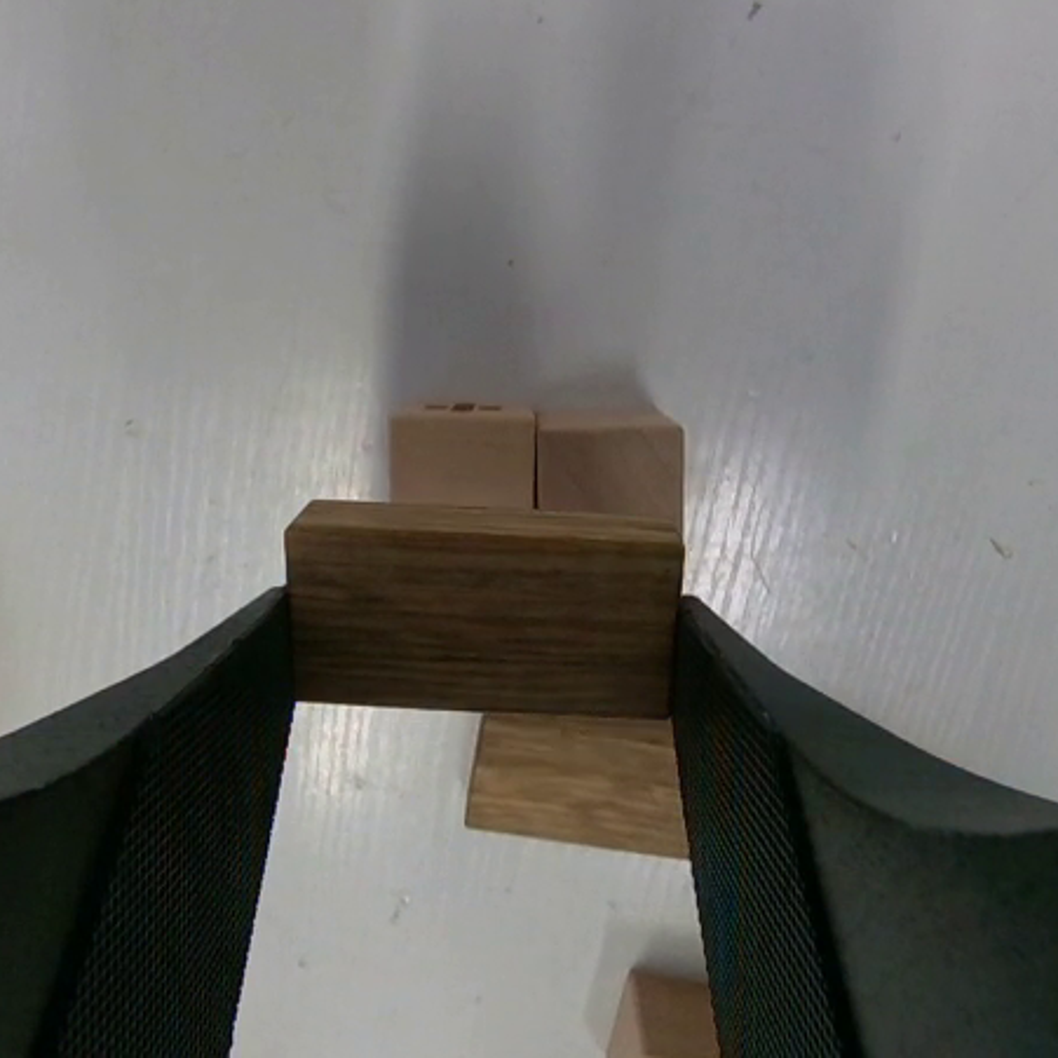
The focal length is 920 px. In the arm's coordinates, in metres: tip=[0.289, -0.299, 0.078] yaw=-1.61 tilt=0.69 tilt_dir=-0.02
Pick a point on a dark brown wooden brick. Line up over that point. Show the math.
Dark brown wooden brick: pixel (484, 608)
Where the gripper would land: (483, 609)
Error right in the image ≈ 0.001 m
Error up in the image ≈ 0.004 m
Image right, in the arm's axes = (cos(yaw), sin(yaw)) = (cos(-1.61), sin(-1.61)) = (-0.039, -0.999)
Image up, in the arm's axes = (-sin(yaw), cos(yaw)) = (0.999, -0.039)
Move = error right × image right + error up × image up = 0.001 × (-0.039, -0.999) + 0.004 × (0.999, -0.039) = (0.004, -0.001) m
Goal = tip + move = (0.289, -0.299) + (0.004, -0.001) = (0.293, -0.300) m
Distance to move = √(0.004² + (-0.001)²) = 0.004 m
Already lined up (within 0.02 m)? 0.004 < 0.02, so yes
